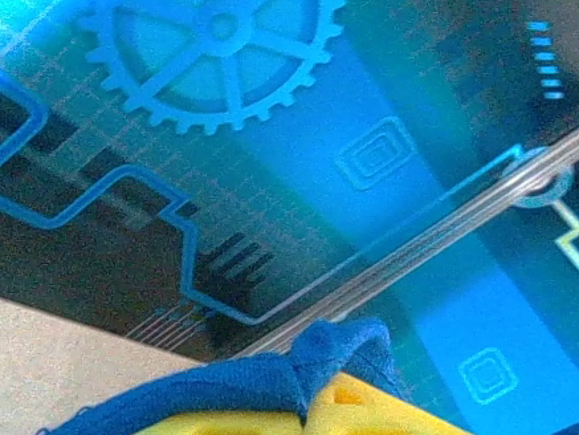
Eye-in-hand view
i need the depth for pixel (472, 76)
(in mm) About 733 mm
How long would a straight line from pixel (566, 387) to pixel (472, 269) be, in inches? About 9.5 in
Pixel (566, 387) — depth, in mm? About 777 mm
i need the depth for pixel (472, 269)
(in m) About 0.931 m
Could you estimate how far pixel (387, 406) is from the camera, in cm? About 7.6 cm
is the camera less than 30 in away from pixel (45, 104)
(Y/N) Y
